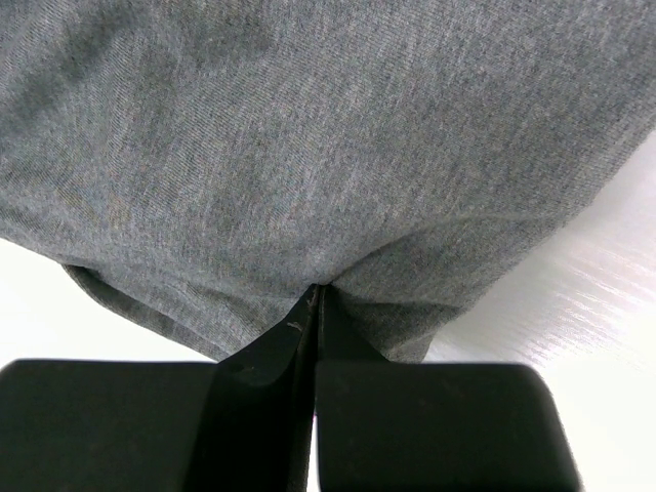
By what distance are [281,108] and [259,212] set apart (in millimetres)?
32

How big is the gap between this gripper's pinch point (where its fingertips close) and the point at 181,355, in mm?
87

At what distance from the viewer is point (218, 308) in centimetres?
14.8

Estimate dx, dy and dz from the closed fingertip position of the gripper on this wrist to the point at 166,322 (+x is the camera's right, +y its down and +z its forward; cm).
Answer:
(-6.6, 1.4, 2.0)

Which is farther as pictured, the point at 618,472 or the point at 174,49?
the point at 618,472

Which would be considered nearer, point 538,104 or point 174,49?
point 538,104

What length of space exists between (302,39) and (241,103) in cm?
2.5

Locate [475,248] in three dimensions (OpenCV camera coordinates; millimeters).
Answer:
(38, 2, 112)

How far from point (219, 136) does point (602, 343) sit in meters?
0.145

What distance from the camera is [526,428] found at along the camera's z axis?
31mm

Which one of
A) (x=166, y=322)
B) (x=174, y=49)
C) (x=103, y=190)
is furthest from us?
(x=166, y=322)

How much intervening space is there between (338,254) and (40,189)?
0.374ft

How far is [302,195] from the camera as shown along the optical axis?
0.117 meters

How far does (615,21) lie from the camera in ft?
0.286

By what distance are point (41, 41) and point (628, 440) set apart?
0.789ft

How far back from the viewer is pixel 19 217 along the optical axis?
152mm

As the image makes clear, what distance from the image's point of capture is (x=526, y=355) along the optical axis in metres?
0.147

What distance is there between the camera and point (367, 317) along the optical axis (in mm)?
129

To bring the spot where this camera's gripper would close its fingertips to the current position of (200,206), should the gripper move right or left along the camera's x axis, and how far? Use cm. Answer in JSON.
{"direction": "left", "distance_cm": 3.7}

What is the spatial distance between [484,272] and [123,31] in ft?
0.415

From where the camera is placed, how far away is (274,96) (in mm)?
113

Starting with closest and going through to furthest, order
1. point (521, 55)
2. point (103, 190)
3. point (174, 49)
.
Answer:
point (521, 55), point (174, 49), point (103, 190)

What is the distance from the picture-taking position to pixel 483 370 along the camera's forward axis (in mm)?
34

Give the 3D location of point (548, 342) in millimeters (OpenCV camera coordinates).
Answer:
(76, 36, 143)

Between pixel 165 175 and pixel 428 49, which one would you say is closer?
pixel 428 49

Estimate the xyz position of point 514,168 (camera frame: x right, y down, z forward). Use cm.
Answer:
(4.5, -1.9, 10.1)

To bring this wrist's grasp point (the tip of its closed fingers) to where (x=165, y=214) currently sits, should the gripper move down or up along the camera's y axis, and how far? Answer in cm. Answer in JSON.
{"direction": "up", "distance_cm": 2.8}
